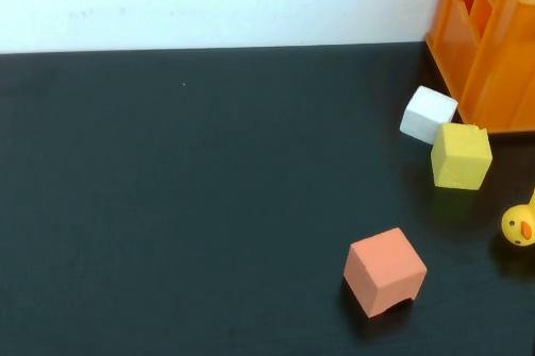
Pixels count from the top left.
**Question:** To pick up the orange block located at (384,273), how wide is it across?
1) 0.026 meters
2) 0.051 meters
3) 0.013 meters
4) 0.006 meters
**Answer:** 2

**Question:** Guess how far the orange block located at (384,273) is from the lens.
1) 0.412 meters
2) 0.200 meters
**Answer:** 1

